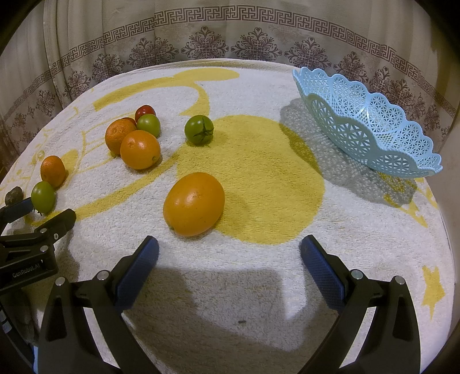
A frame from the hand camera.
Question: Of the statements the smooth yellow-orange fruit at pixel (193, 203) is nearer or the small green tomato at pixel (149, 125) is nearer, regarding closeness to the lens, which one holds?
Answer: the smooth yellow-orange fruit is nearer

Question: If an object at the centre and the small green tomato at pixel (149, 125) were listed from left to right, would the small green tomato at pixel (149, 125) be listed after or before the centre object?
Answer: before

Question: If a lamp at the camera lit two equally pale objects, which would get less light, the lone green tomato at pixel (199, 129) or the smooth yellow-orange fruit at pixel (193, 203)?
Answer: the lone green tomato

